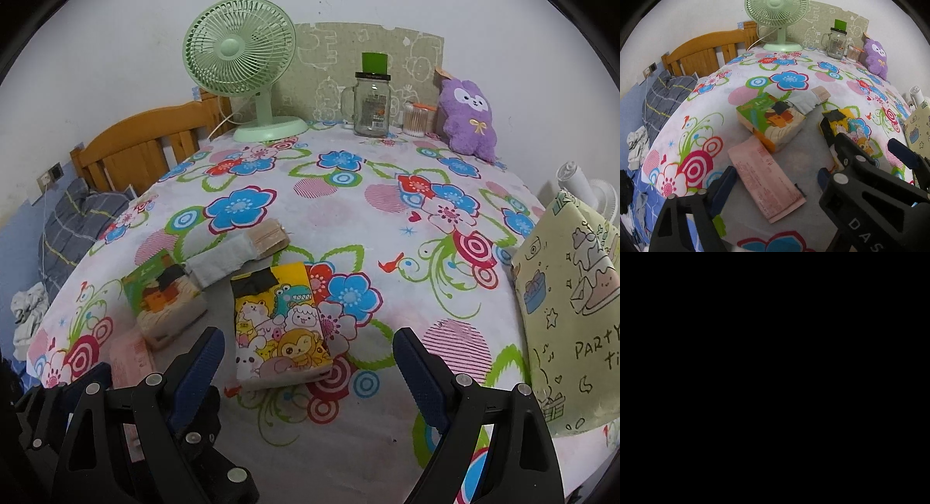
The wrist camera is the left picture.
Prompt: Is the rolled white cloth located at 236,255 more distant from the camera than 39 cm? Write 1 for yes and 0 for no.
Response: 0

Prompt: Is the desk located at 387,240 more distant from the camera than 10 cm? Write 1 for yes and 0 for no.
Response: 1

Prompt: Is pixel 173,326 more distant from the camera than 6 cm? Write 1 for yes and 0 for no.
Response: 1

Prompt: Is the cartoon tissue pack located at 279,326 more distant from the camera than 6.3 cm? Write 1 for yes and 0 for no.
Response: 1

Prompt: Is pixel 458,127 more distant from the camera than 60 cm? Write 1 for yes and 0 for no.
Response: 0

